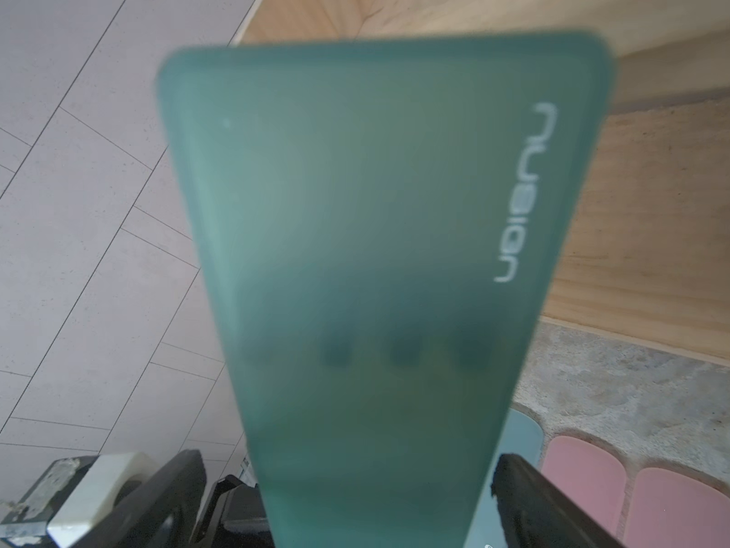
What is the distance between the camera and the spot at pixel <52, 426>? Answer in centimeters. 44.6
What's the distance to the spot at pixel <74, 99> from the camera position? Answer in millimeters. 401
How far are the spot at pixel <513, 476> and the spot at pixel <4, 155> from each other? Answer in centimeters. 60.3
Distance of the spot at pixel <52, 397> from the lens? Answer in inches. 17.3
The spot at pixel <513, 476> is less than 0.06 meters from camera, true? no
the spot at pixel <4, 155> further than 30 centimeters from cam yes
